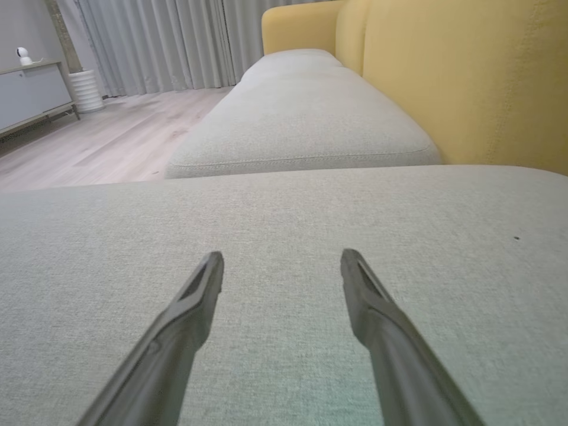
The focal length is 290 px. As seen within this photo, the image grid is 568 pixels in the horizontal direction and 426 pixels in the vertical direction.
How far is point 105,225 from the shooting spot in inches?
11.64

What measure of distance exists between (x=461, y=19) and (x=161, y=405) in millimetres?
727

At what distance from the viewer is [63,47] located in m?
2.69

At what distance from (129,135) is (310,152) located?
193.1cm

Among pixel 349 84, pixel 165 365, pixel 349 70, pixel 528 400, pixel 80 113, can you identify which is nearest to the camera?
pixel 165 365

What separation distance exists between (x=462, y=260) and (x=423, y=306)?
62mm

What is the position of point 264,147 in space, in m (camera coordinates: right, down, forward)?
(-0.039, -0.127, 0.580)

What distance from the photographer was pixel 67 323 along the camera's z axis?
0.624 feet

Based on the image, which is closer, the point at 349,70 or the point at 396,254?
the point at 396,254

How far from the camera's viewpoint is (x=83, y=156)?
175.3 centimetres

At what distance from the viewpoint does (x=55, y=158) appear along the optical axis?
5.828 feet

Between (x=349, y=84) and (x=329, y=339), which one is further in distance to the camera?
(x=349, y=84)

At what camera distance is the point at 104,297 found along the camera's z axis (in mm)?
208

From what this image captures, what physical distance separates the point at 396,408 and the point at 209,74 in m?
3.87

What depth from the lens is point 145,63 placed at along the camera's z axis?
3.41 meters

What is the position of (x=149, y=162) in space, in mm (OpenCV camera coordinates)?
(-724, -271, 1579)

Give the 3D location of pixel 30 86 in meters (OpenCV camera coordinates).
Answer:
(-1.905, -0.958, 2.166)

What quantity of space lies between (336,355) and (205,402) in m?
0.08

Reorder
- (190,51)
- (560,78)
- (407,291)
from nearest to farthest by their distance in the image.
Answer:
(407,291)
(560,78)
(190,51)

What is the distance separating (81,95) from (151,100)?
63.6cm

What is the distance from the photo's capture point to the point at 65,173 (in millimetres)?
1549

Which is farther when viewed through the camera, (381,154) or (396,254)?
(381,154)

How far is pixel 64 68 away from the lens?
99.22 inches
